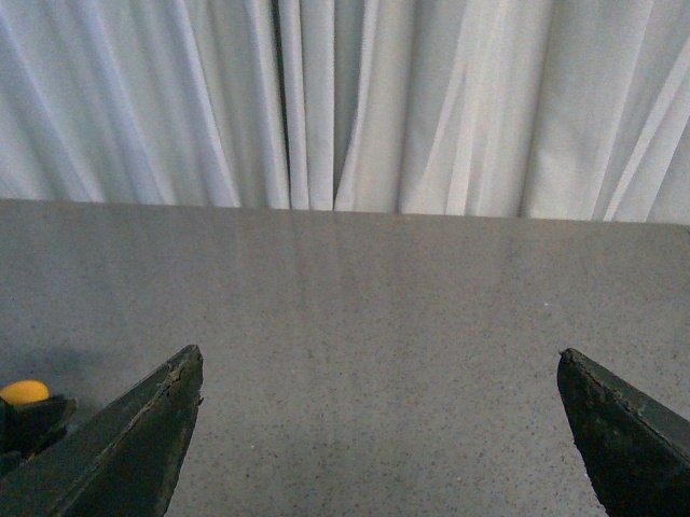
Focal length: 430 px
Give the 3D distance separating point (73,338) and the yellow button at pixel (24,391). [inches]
About 6.0 in apart.

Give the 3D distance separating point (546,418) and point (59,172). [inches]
About 32.5 in apart.

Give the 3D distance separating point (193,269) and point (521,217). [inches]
About 18.8 in apart.

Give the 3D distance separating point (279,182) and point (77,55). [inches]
About 14.0 in apart.

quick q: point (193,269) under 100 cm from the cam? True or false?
true

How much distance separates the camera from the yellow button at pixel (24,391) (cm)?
Maybe 31.1 cm.

